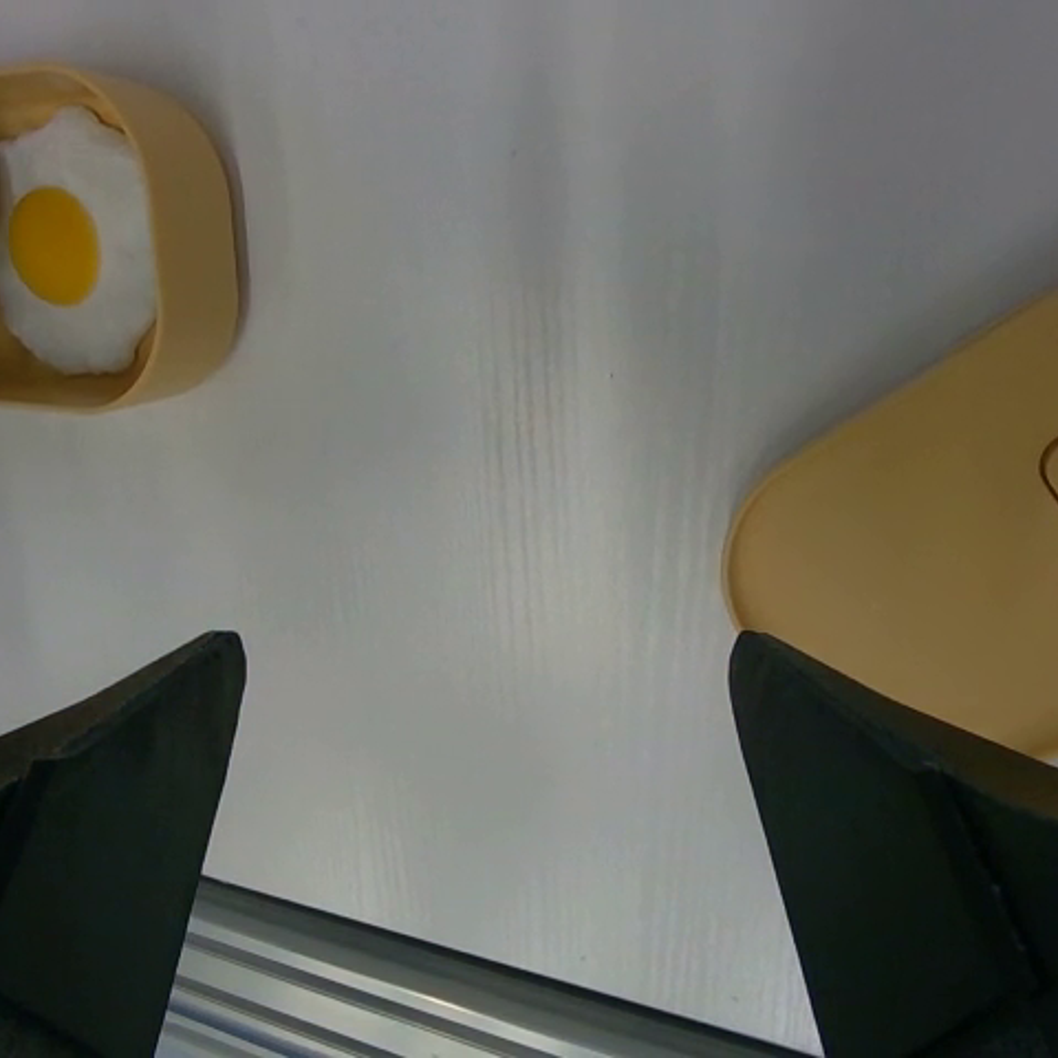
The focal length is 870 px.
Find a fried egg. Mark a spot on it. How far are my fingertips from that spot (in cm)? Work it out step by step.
Where the fingertips would meet: pixel (483, 651), depth ≈ 14.9 cm
Fried egg: pixel (71, 225), depth ≈ 29.3 cm
Ahead = object depth − fingertip depth = 29.3 − 14.9 = 14.4 cm
Right of the fingertips ≈ -14.3 cm
Down from the fingertips ≈ -12.6 cm
Distance = √(ahead² + right² + down²) = √(14.4² + (-14.3)² + (-12.6)²) = 23.9 cm
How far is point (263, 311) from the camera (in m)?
0.287
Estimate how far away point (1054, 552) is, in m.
0.210
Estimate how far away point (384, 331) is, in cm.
27.1
